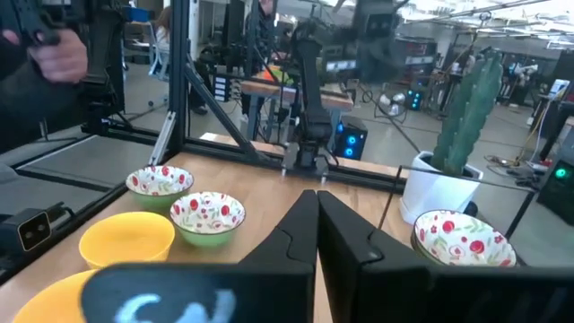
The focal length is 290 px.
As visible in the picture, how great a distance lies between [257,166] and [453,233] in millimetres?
560

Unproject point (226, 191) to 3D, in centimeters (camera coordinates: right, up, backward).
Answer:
(-14.3, -7.4, -70.4)

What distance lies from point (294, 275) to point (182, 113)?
88.2cm

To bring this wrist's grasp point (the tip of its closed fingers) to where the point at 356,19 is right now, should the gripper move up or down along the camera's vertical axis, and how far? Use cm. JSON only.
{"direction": "up", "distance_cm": 28.5}

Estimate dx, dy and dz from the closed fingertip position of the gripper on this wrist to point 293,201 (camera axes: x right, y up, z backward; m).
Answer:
(0.008, -0.079, -0.598)

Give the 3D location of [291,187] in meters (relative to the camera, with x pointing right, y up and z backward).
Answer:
(0.016, -0.069, -0.775)

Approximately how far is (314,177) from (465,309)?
2.606 feet

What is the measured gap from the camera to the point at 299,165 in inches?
32.64

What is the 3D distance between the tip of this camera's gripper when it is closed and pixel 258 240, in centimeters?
45.6

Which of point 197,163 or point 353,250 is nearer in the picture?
point 353,250

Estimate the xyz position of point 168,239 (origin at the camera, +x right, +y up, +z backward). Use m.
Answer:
(-0.186, -0.124, -0.459)

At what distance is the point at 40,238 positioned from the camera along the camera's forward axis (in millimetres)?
435

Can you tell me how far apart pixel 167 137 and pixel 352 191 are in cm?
53.8

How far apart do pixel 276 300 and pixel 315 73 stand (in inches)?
31.40

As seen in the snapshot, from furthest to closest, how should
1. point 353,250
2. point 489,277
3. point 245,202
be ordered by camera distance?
point 245,202 → point 353,250 → point 489,277

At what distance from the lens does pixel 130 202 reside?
1.965 ft

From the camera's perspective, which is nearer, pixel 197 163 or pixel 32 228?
pixel 32 228

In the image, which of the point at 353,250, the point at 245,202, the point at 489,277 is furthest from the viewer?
the point at 245,202

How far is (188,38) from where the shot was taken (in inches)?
30.20

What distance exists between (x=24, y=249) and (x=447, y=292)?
55.3 centimetres

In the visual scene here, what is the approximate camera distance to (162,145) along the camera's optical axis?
79.7cm

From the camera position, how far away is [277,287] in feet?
0.115

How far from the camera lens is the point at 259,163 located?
2.880 feet

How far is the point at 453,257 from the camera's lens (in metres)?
0.435

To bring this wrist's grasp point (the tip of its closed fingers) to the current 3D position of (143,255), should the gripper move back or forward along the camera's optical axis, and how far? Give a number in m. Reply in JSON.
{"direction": "forward", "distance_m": 0.345}

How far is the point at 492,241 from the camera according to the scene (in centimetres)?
41.5

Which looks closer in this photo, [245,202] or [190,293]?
[190,293]
